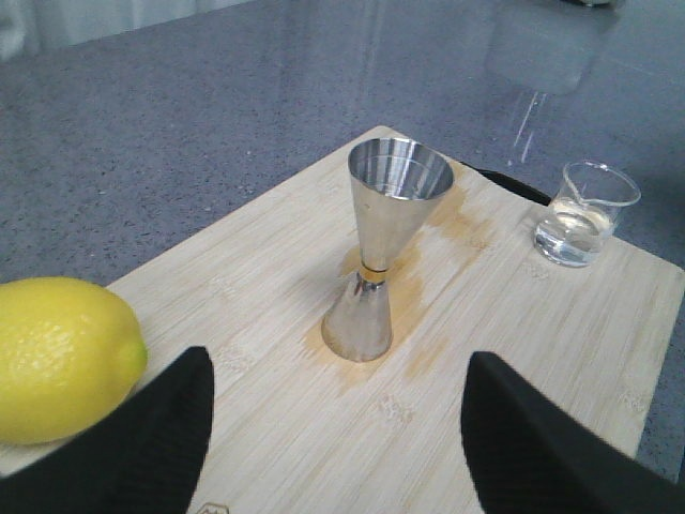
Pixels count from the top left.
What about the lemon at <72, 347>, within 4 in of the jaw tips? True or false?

False.

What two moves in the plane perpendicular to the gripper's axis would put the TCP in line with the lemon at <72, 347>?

Left 4.0 in, down 1.6 in.

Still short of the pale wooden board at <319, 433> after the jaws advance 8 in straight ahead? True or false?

False.

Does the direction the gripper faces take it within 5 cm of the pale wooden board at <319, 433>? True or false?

False.

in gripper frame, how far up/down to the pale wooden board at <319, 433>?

Down 4.2 in.

